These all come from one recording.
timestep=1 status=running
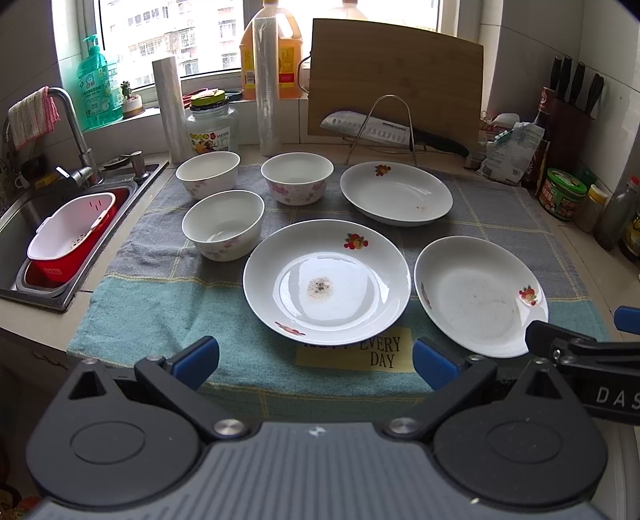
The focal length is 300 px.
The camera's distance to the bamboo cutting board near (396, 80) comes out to 47cm.
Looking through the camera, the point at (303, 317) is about 31cm away.
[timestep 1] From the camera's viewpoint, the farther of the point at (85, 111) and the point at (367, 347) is the point at (85, 111).
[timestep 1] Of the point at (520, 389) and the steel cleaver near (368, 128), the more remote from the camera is the steel cleaver near (368, 128).
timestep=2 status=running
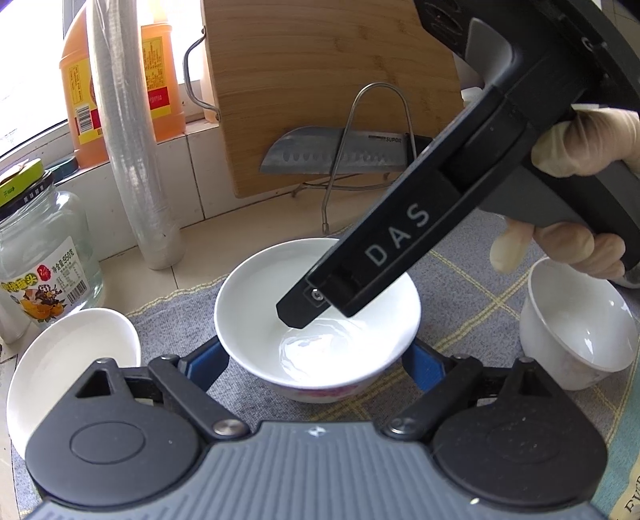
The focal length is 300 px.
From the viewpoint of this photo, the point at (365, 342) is 16cm away.
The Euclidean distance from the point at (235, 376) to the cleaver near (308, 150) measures 20cm.
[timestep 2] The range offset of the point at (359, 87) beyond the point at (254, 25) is 7cm.
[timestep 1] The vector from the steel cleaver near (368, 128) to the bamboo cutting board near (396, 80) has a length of 11cm.
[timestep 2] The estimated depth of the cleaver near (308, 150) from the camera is 26cm.
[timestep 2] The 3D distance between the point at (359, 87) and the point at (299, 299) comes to 27cm.
